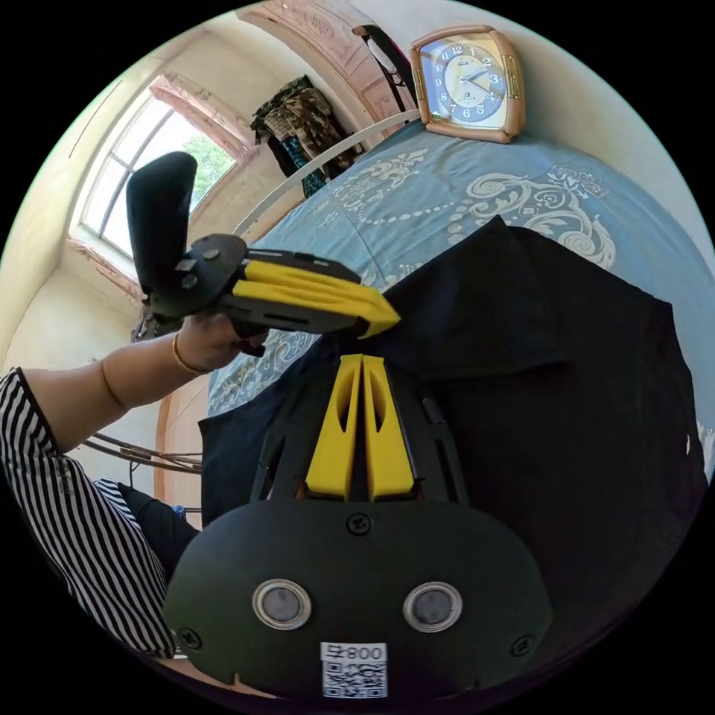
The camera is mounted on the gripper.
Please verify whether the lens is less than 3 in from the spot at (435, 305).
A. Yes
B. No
B. No
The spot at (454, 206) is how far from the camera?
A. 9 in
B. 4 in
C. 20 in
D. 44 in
A. 9 in
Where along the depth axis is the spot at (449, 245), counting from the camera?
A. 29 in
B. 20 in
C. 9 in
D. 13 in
C. 9 in
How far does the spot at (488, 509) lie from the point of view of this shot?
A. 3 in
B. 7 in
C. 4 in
C. 4 in
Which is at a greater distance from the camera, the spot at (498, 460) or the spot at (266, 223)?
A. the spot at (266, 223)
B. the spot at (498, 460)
A. the spot at (266, 223)
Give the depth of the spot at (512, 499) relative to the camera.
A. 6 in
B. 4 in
B. 4 in
